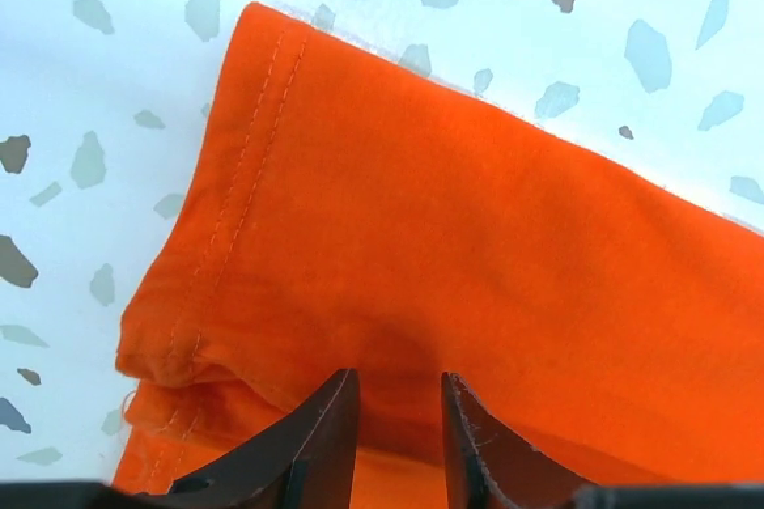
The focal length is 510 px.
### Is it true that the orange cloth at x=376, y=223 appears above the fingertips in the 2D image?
yes

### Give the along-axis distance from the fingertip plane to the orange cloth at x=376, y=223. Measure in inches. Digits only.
1.4

